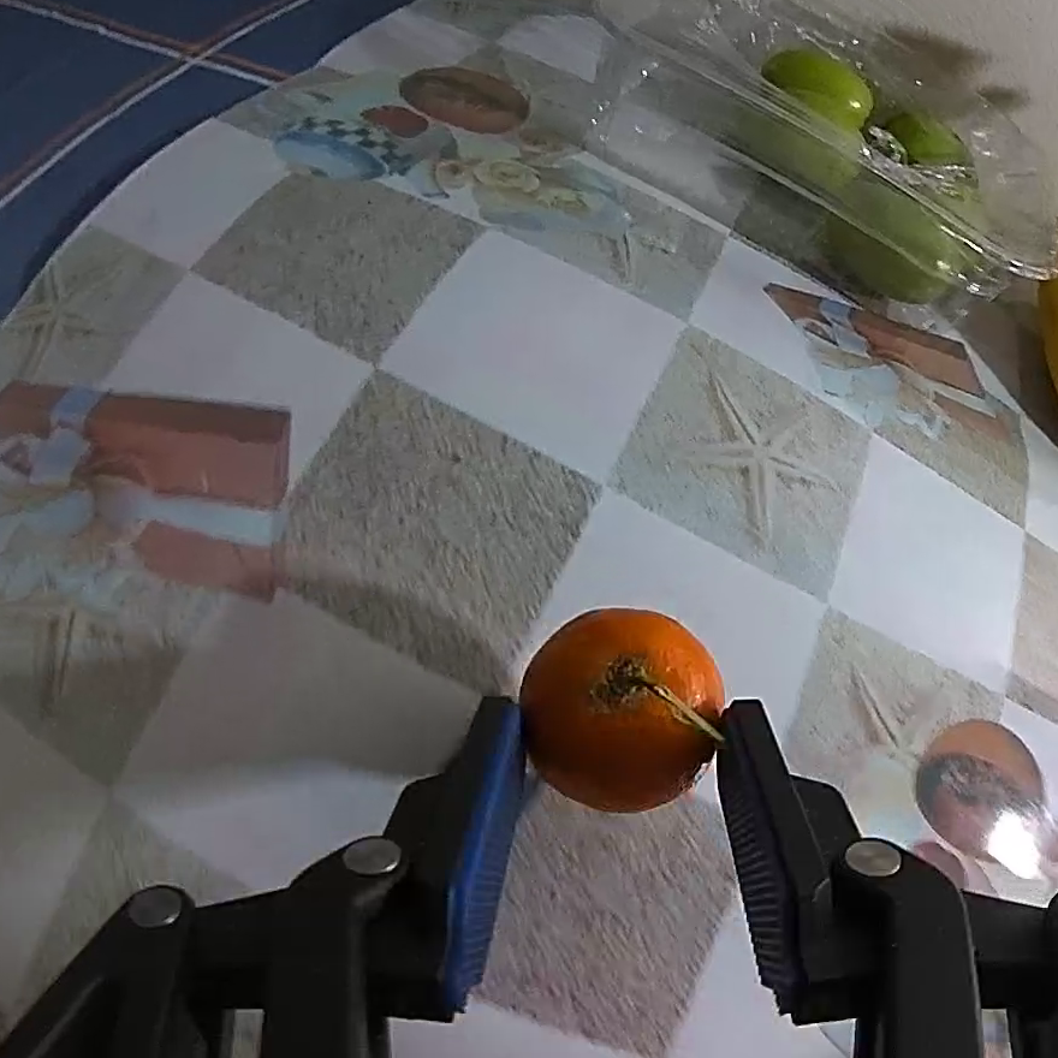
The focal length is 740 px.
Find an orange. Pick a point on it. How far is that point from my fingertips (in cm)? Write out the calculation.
Where the fingertips would meet: at (610, 715), depth ≈ 13.1 cm
Orange: at (622, 694), depth ≈ 11.6 cm
Ahead = object depth − fingertip depth = 11.6 − 13.1 = -1.5 cm
Right of the fingertips ≈ 0.2 cm
Down from the fingertips ≈ -0.7 cm
Distance = √(ahead² + right² + down²) = √((-1.5)² + 0.2² + (-0.7)²) = 1.7 cm
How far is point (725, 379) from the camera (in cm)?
21.1
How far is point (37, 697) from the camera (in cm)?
12.5
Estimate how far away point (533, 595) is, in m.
0.169
